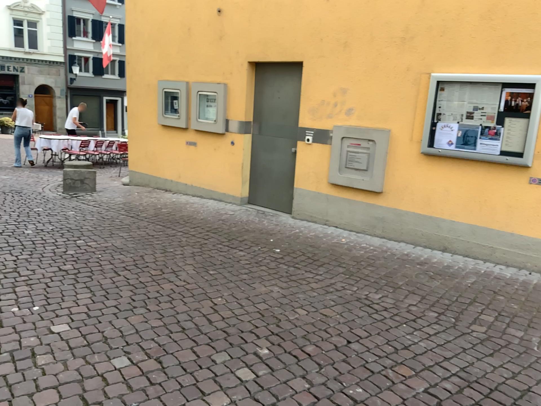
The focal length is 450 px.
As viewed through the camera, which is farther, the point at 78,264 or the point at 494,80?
the point at 494,80

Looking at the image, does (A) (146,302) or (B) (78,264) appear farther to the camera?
(B) (78,264)

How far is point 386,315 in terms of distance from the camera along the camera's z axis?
10.3ft

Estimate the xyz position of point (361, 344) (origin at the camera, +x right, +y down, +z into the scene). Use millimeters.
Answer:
(574, 851, 2711)

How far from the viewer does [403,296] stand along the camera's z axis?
3.48 metres

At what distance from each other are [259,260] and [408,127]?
2.29 m

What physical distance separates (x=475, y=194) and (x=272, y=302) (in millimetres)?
2577

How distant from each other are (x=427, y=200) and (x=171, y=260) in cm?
280

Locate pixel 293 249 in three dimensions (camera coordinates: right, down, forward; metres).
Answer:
(0.28, 0.46, 4.50)

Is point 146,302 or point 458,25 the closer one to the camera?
point 146,302

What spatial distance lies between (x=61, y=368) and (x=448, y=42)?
14.4ft

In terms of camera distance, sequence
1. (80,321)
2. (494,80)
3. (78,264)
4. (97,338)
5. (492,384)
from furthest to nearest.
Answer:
1. (494,80)
2. (78,264)
3. (80,321)
4. (97,338)
5. (492,384)

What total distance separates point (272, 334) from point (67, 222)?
3.21m

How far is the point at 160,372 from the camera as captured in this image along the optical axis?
2.30m

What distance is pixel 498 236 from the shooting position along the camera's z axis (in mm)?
4449

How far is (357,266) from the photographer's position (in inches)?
161

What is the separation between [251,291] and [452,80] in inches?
115

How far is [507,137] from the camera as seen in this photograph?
423 cm

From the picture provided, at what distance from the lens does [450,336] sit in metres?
2.89

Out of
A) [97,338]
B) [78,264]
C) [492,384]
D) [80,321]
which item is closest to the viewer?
[492,384]

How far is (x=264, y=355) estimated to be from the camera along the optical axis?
98.9 inches

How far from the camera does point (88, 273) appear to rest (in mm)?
3525

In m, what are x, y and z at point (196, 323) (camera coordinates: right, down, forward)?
(-0.43, 0.75, 2.82)
